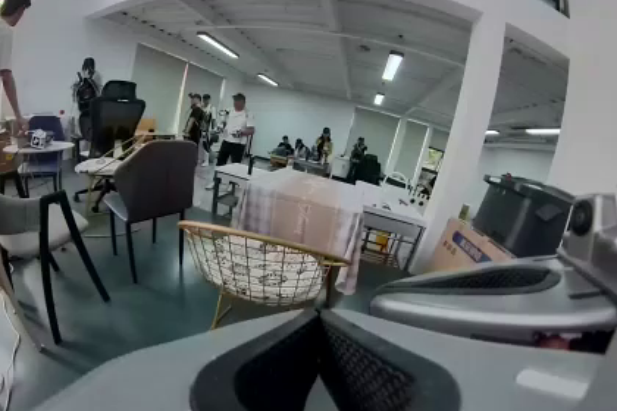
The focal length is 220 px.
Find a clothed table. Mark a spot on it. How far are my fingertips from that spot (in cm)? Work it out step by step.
Where the fingertips would meet: pixel (333, 304), depth: about 11.0 cm
Clothed table: pixel (307, 209), depth: about 109.3 cm
Forward = object depth - fingertip depth = 109.3 - 11.0 = 98.3 cm
Right of the fingertips: about -6.0 cm
Down from the fingertips: about -2.0 cm
Total distance = sqrt(forward^2 + right^2 + down^2) = sqrt(98.3^2 + (-6.0)^2 + (-2.0)^2) = 98.5 cm
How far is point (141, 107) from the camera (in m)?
1.59
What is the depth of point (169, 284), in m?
1.11
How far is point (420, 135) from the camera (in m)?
4.87
